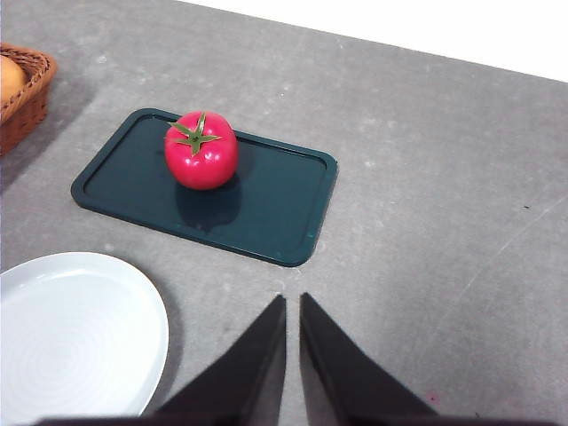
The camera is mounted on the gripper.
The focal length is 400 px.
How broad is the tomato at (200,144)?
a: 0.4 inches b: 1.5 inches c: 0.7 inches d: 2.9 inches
d
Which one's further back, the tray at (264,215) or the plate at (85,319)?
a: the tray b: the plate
a
